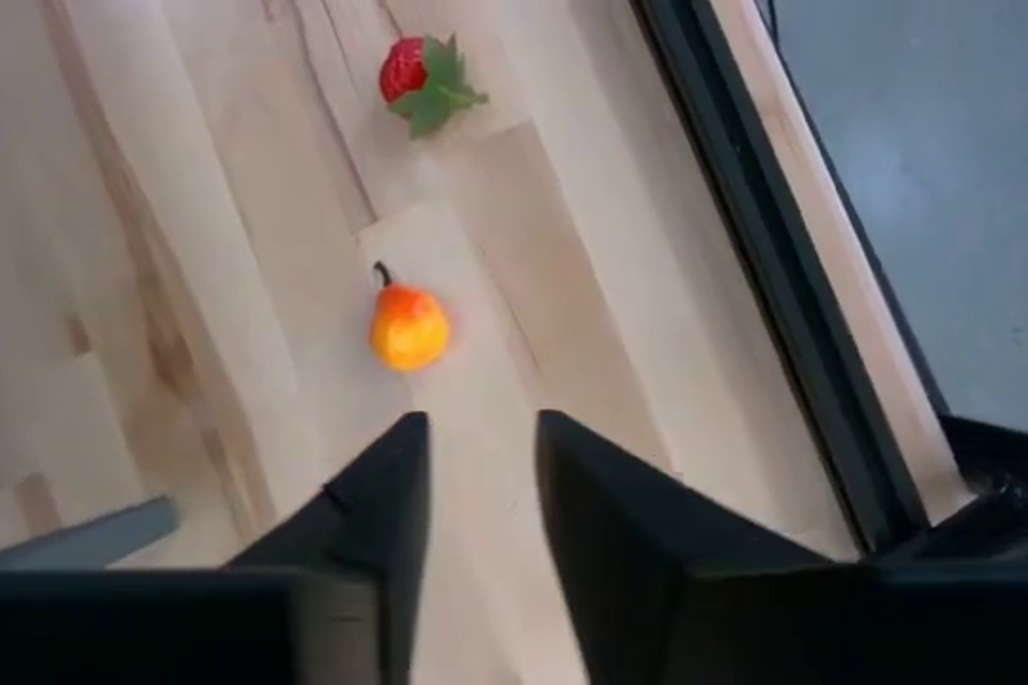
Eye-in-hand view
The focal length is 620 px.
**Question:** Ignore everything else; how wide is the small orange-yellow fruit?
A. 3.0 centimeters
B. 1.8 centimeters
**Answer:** A

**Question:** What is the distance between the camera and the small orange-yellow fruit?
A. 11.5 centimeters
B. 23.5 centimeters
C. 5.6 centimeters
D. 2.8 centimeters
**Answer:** B

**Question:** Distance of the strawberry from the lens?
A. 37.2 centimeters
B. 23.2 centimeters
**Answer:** B

